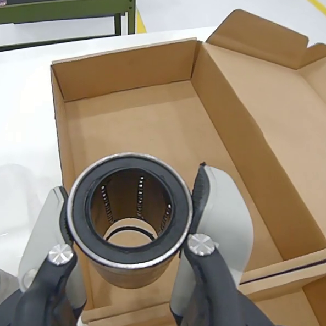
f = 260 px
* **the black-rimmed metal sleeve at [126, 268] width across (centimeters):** 5.2
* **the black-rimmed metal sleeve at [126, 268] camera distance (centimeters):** 9.7
